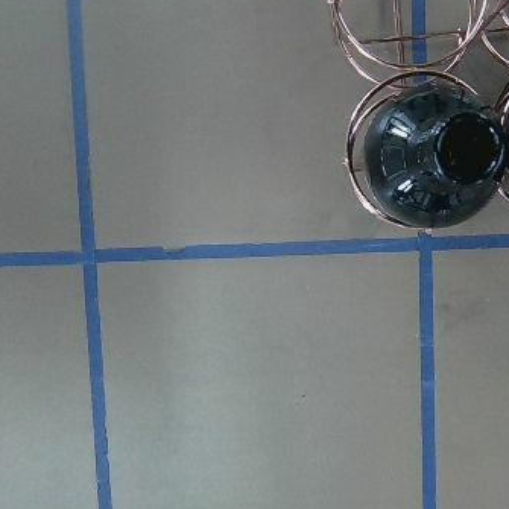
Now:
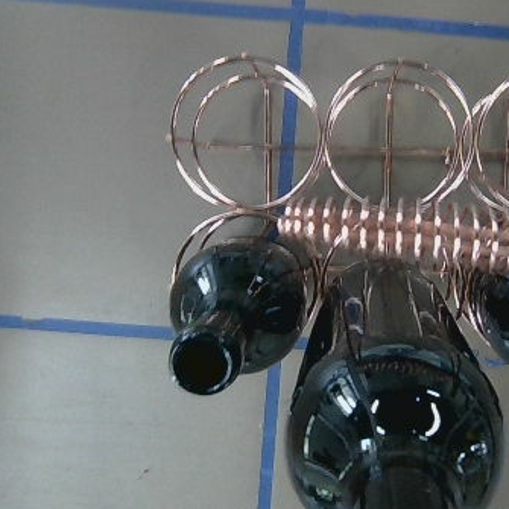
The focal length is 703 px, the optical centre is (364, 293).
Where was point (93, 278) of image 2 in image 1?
[232, 198]
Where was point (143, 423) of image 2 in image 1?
[296, 345]
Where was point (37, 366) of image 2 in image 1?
[182, 297]
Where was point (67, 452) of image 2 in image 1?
[221, 384]
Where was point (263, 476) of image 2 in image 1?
[426, 388]
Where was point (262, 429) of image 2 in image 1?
[419, 338]
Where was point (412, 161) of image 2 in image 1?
out of view
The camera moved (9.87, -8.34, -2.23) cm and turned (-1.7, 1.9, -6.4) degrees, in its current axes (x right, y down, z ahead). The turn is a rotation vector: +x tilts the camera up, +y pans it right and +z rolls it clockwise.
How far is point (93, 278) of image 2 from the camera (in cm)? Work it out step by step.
Match in image 1: (232, 198)
Lens distortion: small
Without the rotation = (232, 198) rotated by (1.7, -1.9, 6.4) degrees = (220, 160)
Shift in x = 220 - 93 = 127 px
Pixels from centre = 220 - 364 = -144 px
Depth = (focal length * move right - pixels from centre * move ahead) / shift = (703 * 9.87 - (-144) * (-2.23)) / 127 = (6938.61 - 321.12) / 127 = 6617.49 / 127 = 52.1 cm
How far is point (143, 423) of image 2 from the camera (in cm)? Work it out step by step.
Match in image 1: (296, 345)
Lens distortion: small
Without the rotation = (296, 345) rotated by (1.7, -1.9, 6.4) degrees = (268, 315)
Shift in x = 268 - 143 = 125 px
Pixels from centre = 268 - 364 = -96 px
Depth = (focal length * move right - pixels from centre * move ahead) / shift = (703 * 9.87 - (-96) * (-2.23)) / 125 = (6938.61 - 214.08) / 125 = 6724.53 / 125 = 53.8 cm
